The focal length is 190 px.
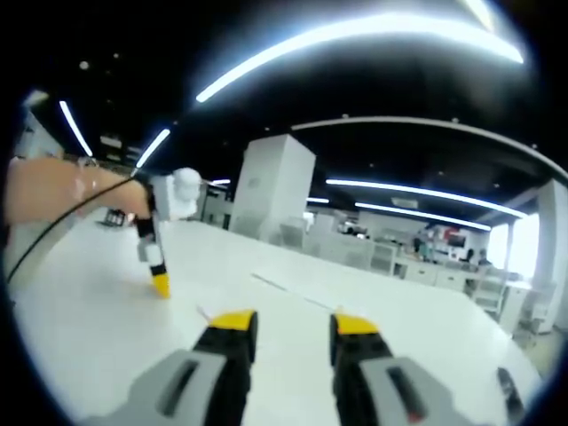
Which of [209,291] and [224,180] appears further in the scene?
[224,180]

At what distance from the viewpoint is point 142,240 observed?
218 millimetres

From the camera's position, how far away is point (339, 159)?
155.69 inches

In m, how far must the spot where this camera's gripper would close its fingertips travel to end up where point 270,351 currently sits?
0.121

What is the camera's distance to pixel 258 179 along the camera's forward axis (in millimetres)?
3070

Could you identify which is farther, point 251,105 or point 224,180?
point 224,180

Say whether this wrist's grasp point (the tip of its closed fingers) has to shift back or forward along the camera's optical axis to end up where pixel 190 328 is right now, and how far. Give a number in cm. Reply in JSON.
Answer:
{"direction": "forward", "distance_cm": 6.4}

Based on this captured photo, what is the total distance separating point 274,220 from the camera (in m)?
2.905

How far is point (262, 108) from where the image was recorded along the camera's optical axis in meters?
2.627

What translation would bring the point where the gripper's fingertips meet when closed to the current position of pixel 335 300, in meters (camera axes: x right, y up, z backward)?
(0.094, -0.119, -0.281)

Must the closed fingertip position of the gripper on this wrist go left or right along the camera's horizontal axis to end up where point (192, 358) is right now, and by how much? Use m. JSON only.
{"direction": "left", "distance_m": 0.053}

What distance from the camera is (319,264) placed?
0.835 m

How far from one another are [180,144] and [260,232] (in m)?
3.453

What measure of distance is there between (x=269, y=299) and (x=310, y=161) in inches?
139.44

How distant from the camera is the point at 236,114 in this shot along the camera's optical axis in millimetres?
2804

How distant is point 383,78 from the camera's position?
5.035 feet

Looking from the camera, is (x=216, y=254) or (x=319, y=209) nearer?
(x=216, y=254)

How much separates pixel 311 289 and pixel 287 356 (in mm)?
282

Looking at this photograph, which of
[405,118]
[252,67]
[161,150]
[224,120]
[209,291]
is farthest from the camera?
[161,150]

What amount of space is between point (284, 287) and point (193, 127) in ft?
13.558

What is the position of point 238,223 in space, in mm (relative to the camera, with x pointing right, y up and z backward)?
(-870, 55, -3033)

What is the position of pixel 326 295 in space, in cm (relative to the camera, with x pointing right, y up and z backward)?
(8.9, -17.1, -43.9)

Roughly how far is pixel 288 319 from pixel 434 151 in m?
4.017

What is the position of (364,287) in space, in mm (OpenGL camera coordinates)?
(246, -202, -567)

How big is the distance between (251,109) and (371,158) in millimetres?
2638

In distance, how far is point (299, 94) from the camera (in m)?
2.201

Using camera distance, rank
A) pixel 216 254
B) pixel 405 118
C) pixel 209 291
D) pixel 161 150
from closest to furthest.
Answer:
pixel 209 291 < pixel 216 254 < pixel 405 118 < pixel 161 150
